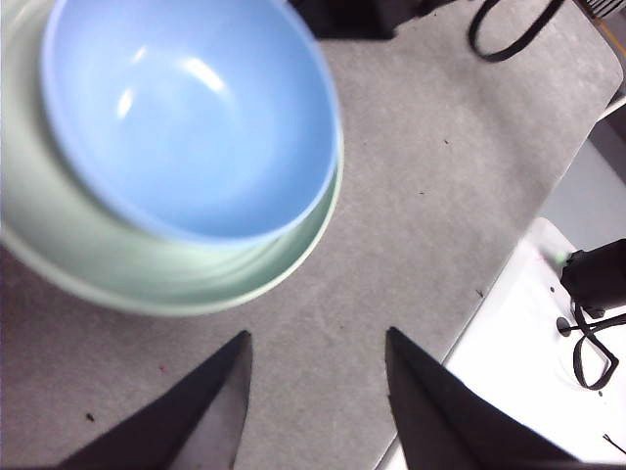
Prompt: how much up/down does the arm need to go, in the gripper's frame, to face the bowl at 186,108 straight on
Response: 49 mm up.

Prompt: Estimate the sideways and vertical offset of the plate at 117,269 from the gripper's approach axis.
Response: 105 mm left, then 26 mm down.

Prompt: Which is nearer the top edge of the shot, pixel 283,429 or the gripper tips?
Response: The gripper tips.

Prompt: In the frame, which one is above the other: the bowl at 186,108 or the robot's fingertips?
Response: The bowl at 186,108.

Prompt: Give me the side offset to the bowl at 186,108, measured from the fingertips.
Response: 82 mm left.

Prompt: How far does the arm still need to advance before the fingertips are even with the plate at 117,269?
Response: 104 mm.

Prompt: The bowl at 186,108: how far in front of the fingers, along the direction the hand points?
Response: 174 mm.

